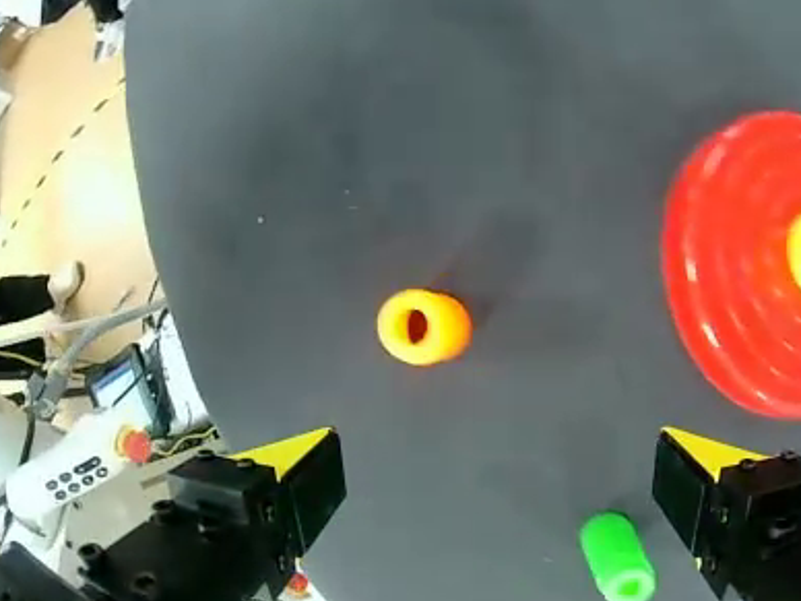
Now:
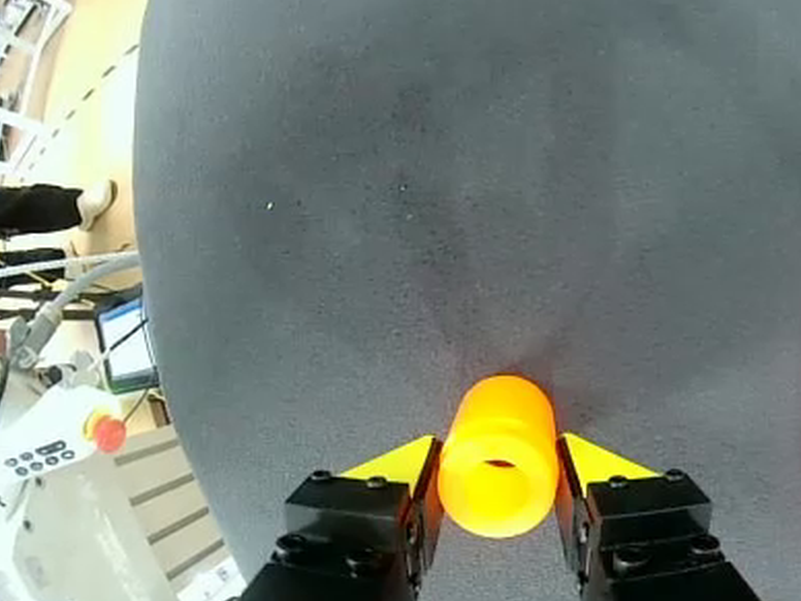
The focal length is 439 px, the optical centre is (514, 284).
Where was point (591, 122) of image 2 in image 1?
[472, 117]
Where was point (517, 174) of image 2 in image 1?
[427, 157]
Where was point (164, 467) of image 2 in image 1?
hidden
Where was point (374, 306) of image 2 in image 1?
[346, 256]
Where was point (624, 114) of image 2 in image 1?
[493, 108]
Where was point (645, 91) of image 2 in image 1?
[506, 91]
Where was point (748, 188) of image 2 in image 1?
[584, 140]
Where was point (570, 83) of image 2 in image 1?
[456, 94]
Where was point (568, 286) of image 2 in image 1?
[468, 220]
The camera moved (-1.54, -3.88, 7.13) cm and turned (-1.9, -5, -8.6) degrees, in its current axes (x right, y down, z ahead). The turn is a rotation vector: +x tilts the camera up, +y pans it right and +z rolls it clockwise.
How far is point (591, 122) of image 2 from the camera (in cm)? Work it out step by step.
Match in image 1: (472, 117)
Lens distortion: too large to triangulate
Estimated depth ≈ 13.6 cm
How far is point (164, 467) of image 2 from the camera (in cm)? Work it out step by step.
Match in image 1: hidden, so can't triangulate
Estimated depth ≈ 29.1 cm
